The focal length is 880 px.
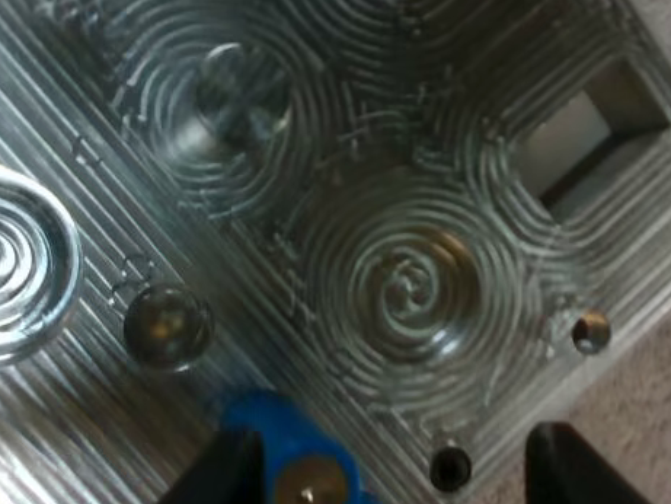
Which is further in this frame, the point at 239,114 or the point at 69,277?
the point at 69,277

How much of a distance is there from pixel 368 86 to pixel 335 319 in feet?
0.17

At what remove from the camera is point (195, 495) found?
9.8cm

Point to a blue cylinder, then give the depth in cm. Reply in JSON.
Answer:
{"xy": [306, 488], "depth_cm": 14.9}

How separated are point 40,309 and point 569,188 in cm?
12.3

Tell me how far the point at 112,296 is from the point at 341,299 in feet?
0.16

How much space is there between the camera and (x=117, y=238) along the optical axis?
183 mm

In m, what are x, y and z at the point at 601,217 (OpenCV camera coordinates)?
(0.064, -0.008, 0.214)

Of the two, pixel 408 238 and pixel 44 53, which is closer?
pixel 44 53

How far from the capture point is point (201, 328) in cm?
18.8

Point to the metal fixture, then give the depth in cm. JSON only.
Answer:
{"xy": [350, 134], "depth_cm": 19.4}

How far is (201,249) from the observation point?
0.19 m

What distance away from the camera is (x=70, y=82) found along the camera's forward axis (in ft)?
0.58

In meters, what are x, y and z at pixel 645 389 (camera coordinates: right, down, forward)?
(0.100, 0.044, 0.286)

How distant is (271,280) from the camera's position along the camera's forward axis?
0.629 ft

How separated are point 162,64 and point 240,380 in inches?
2.70

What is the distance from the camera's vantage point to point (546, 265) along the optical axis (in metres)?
0.21

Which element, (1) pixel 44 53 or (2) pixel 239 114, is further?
(1) pixel 44 53

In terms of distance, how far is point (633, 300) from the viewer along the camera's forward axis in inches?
8.57
